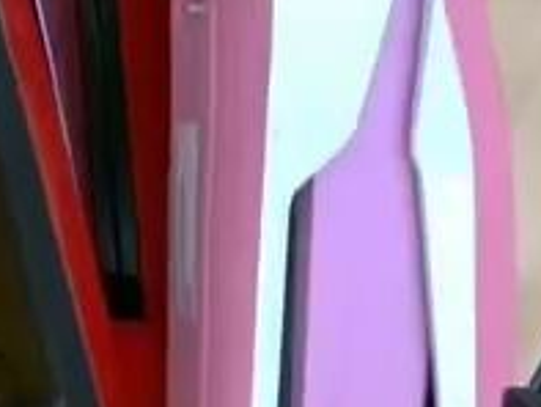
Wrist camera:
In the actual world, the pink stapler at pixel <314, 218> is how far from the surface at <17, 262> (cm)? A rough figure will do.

5

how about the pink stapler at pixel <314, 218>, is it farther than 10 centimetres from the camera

Yep.

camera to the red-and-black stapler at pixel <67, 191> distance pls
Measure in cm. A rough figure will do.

16

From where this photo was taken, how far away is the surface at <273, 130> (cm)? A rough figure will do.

15

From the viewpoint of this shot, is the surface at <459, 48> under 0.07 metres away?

Nope.

